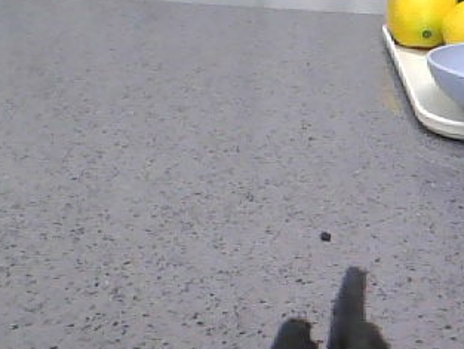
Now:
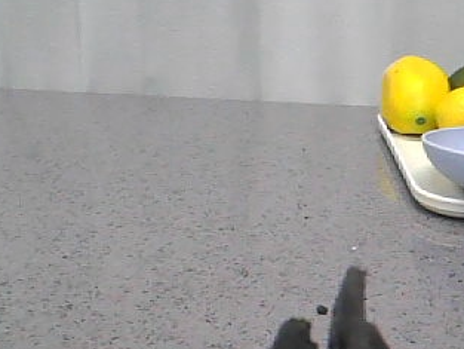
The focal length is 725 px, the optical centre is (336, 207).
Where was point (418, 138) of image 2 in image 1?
[424, 54]
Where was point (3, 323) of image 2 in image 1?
[18, 246]
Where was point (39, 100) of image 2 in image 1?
[37, 5]
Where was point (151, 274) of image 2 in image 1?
[159, 197]
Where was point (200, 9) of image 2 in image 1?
out of view
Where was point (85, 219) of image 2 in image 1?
[91, 137]
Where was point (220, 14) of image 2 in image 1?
out of view
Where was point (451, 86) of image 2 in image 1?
out of view
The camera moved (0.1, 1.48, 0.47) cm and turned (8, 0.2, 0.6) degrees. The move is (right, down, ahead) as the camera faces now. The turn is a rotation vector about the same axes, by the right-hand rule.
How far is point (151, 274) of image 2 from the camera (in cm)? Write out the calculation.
Same point in image 1: (159, 197)
Lens distortion: small
With the camera's turn undone = (159, 197) rotated by (-8, -0.2, -0.6) degrees = (155, 301)
Disparity in y = 301 - 274 = 27 px
Pixels from centre = 301 - 207 = 94 px
Depth = (focal length · move down - pixels from centre · move ahead) / disparity = (725 · 1.48 - 94 · 0.47) / 27 = (1073 - 44.18) / 27 = 1028.82 / 27 = 38.1 cm
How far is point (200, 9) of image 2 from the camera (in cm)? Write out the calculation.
Same point in image 1: out of view, so can't triangulate
Depth by eye ≈ 74.3 cm
